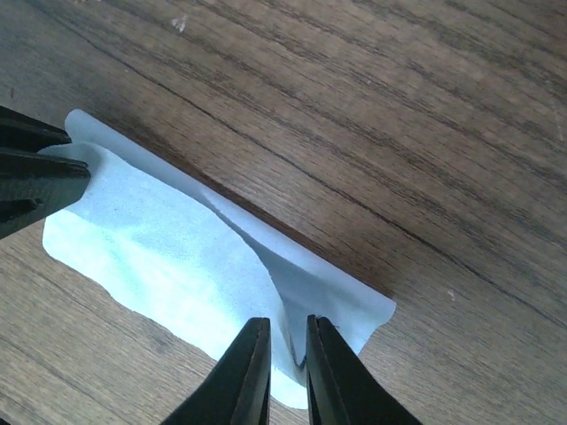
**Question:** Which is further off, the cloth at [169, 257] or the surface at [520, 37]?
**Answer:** cloth at [169, 257]

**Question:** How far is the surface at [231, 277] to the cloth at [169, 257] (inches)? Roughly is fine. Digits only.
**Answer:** 1

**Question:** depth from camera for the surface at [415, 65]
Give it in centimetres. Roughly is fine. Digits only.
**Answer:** 11

